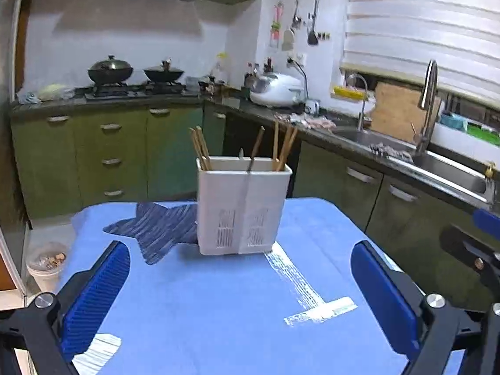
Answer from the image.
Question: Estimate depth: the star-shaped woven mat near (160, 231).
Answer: 49.4 centimetres

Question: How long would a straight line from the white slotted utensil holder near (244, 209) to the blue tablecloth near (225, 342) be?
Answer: 20.6 centimetres

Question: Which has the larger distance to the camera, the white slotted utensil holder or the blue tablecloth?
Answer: the white slotted utensil holder

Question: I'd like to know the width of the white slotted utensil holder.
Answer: 13.8 centimetres

